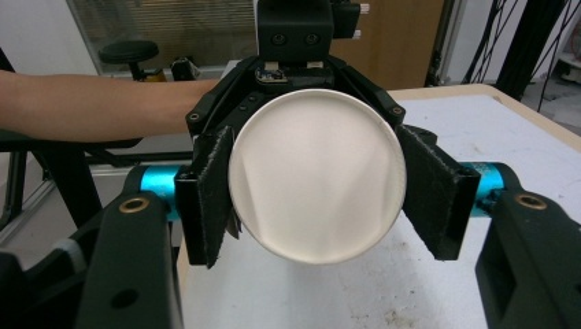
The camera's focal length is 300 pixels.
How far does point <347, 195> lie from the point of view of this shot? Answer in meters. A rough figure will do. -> Maybe 0.09 m.
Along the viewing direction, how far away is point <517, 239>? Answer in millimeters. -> The depth is 58 mm.
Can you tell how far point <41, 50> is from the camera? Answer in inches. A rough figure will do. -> Depth: 70 in.
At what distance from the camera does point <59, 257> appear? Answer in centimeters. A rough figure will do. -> Close to 6 cm.
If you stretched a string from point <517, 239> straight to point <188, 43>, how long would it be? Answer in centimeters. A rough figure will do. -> The distance is about 225 cm.
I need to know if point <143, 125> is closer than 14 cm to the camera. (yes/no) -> no
